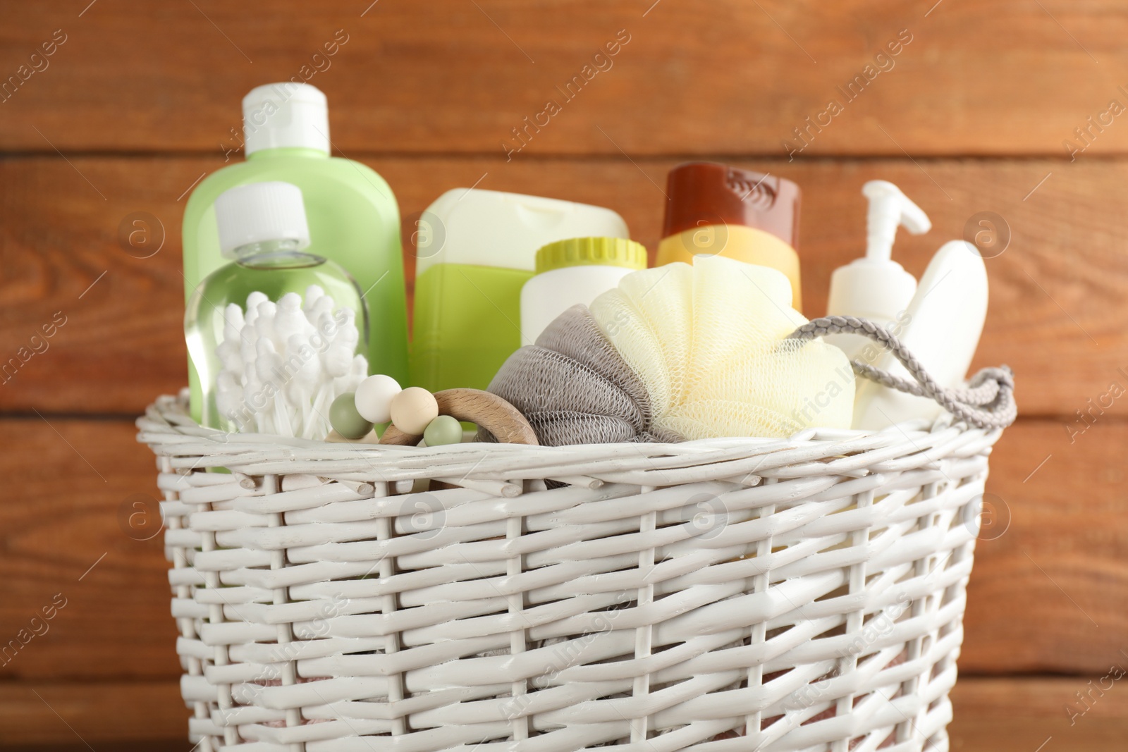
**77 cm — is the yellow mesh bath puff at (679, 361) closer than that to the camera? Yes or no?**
yes

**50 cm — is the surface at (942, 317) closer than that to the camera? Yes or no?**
yes

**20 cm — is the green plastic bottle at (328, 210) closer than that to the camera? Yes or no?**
no

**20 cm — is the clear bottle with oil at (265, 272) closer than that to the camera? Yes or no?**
no

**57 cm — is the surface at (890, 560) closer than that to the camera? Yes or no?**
yes

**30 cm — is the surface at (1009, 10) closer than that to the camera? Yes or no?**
no

